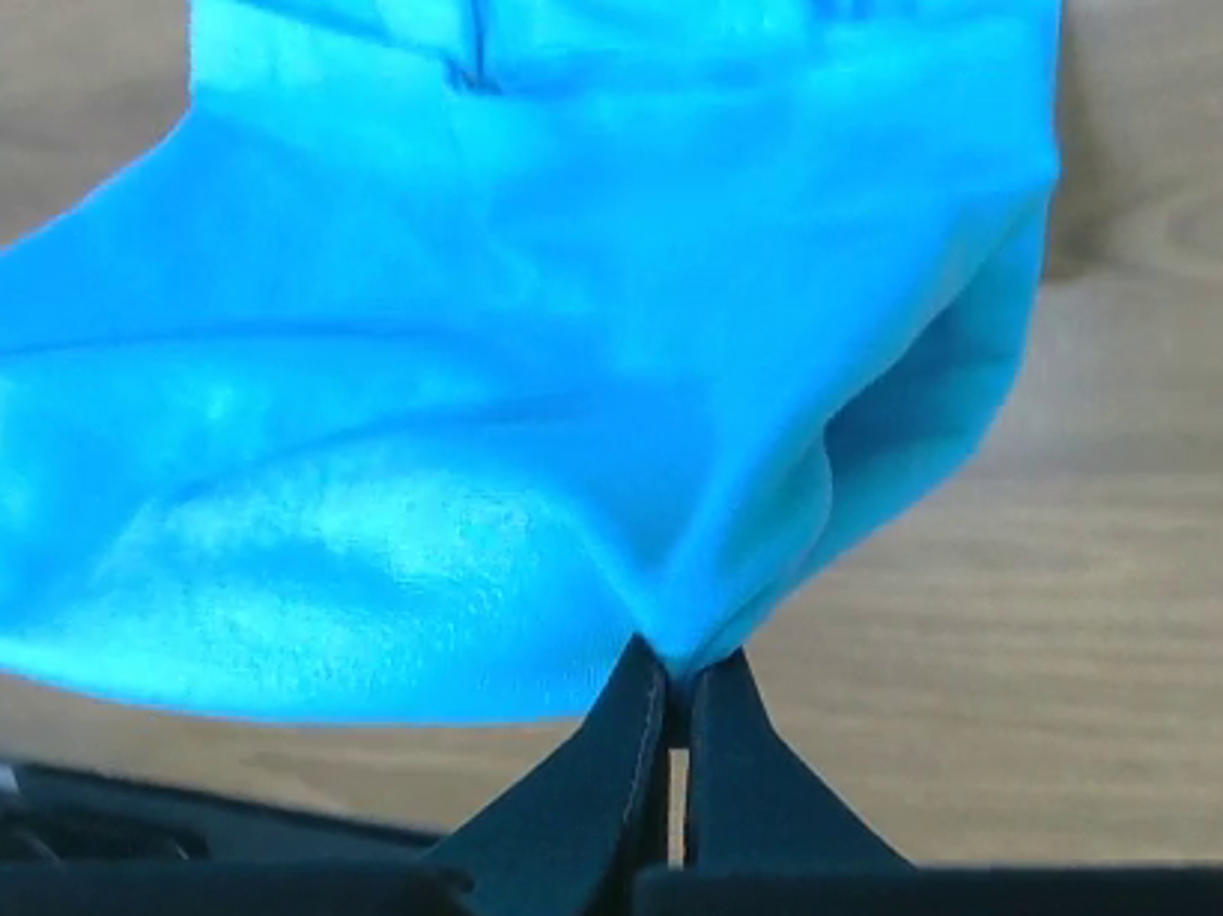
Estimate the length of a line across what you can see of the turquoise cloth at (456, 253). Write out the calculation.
True span ≈ 21.4 cm
Endpoints: (4, 253), (1039, 253)
Span in pixels = 1039 - 4 = 1035 px
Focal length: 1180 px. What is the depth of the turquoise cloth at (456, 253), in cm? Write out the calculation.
Depth = focal length · true span / span in pixels = 1180 · 21.4 / 1035 = 24.4 cm
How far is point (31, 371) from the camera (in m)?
0.204
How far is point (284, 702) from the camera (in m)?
0.170
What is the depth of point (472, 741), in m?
0.380
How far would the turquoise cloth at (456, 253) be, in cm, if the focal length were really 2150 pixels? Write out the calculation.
Depth = focal length · true span / span in pixels = 2150 · 21.4 / 1035 = 44.5 cm
